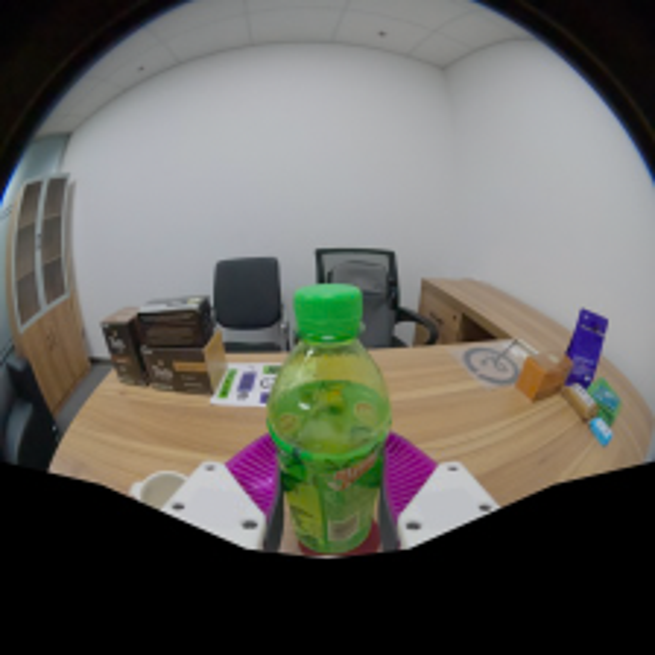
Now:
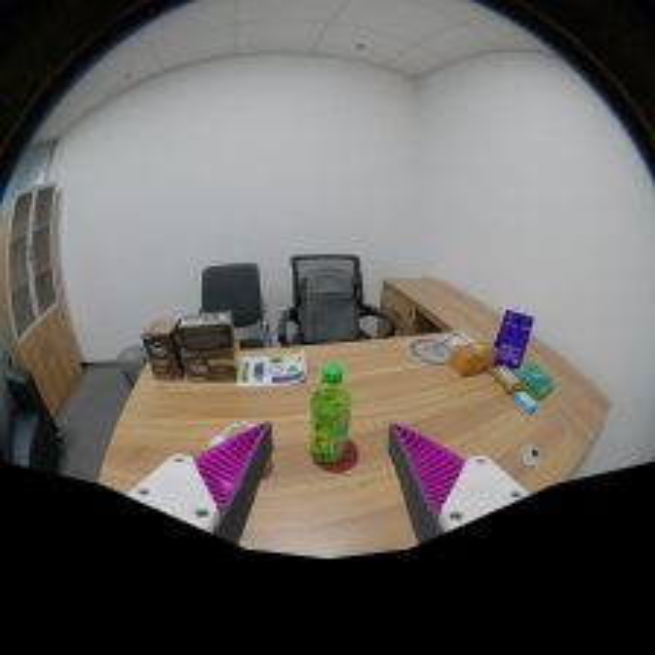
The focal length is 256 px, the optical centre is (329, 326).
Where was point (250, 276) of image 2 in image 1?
[269, 271]
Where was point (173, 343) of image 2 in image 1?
[134, 335]
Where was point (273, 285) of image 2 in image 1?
[296, 284]
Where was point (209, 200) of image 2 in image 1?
[226, 188]
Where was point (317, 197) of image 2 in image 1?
[346, 186]
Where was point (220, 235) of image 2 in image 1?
[238, 227]
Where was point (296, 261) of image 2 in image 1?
[321, 255]
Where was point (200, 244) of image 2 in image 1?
[216, 236]
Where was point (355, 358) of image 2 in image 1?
[388, 371]
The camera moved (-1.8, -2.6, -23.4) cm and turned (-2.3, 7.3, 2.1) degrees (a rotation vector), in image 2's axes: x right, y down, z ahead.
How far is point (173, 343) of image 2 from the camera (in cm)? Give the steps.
In image 1: (134, 335)
Lens distortion: too large to triangulate
Estimated depth ≈ 57.0 cm
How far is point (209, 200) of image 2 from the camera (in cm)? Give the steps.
In image 1: (226, 188)
Lens distortion: too large to triangulate
Estimated depth ≈ 142.5 cm
